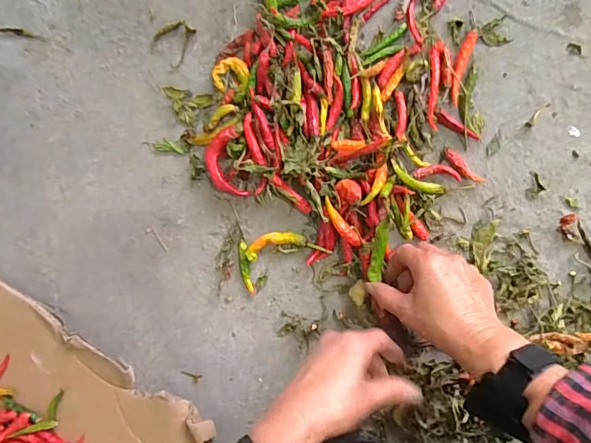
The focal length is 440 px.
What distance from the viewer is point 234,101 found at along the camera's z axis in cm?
51.0

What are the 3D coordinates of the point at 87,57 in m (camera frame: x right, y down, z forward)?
(-0.261, -0.206, 0.549)

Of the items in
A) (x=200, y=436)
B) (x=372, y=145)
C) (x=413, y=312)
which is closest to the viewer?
(x=413, y=312)

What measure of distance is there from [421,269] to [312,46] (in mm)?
265

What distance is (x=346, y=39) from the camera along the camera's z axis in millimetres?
485

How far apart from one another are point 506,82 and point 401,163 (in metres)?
0.14

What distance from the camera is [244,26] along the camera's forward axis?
51.7 centimetres

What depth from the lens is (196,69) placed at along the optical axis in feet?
1.73

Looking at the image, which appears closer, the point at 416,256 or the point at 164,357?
the point at 416,256

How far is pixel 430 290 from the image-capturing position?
1.288 ft

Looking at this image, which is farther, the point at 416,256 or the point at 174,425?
the point at 174,425

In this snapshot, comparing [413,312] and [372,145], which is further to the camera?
[372,145]

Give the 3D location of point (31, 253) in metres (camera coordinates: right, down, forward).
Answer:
(-0.336, 0.040, 0.558)

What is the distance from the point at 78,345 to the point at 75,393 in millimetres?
66

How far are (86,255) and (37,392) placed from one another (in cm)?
17.6

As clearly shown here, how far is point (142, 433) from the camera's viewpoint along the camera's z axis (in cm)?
52.1

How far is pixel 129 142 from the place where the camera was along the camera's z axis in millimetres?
540

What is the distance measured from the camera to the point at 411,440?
493mm

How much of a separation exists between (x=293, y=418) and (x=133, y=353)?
28.9cm

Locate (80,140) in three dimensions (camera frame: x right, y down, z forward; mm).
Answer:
(-271, -102, 551)

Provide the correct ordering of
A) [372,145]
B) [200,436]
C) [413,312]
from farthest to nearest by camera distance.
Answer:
[200,436], [372,145], [413,312]

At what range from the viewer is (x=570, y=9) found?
1.533 ft

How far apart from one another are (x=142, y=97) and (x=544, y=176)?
47.2cm
